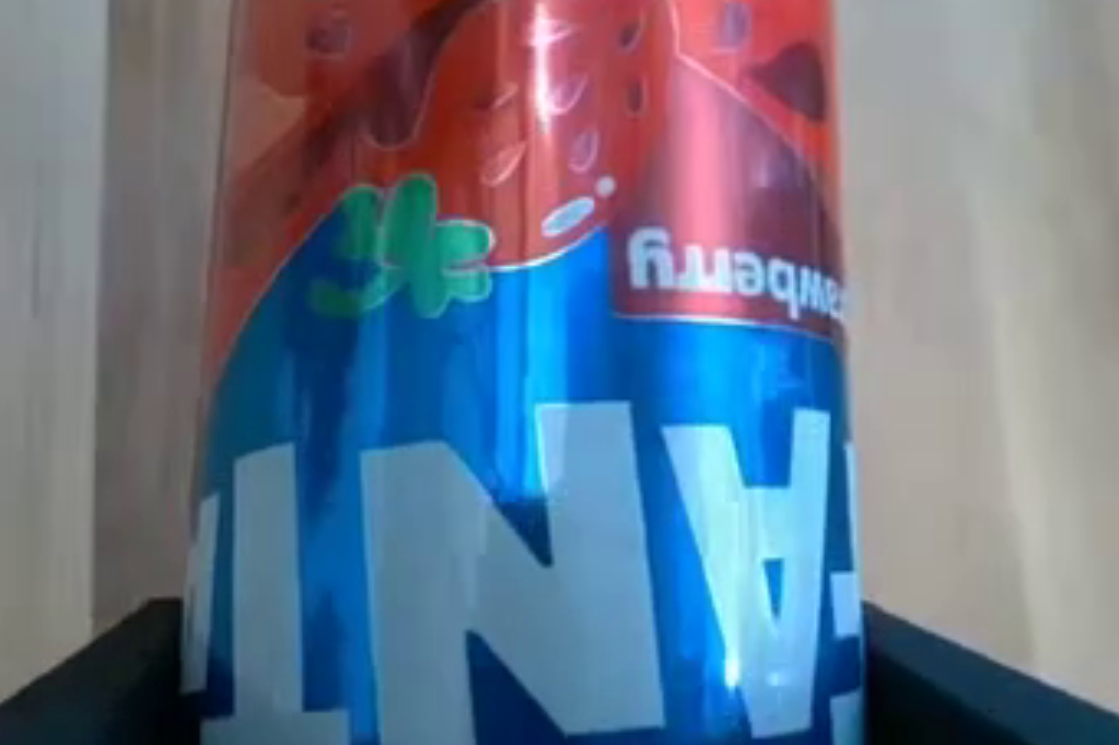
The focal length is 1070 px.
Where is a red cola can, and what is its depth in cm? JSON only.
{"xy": [523, 595], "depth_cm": 7.6}
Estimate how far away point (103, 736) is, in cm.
7.7
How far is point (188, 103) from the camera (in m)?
0.139
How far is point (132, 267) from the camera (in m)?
0.135
